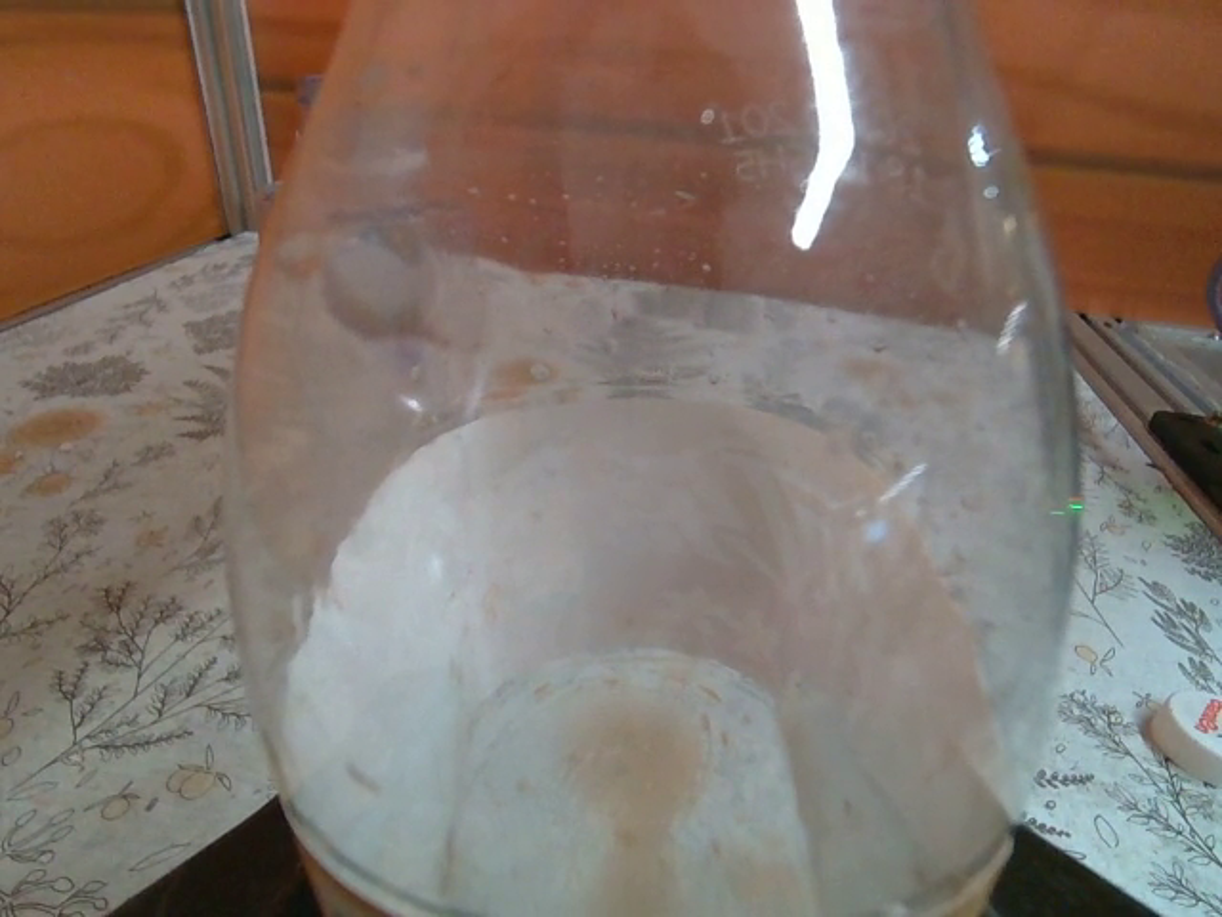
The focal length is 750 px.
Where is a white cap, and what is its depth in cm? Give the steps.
Pixel: (1186, 726)
Endpoints: (1185, 692), (1185, 770)
Size in pixels = 770 - 692 = 78 px
Real size ≈ 2.7 cm
Depth = focal length · real size / size in pixels = 750 · 2.7 / 78 = 26.0 cm
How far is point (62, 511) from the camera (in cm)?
31.9
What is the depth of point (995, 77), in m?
0.560
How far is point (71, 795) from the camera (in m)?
0.210
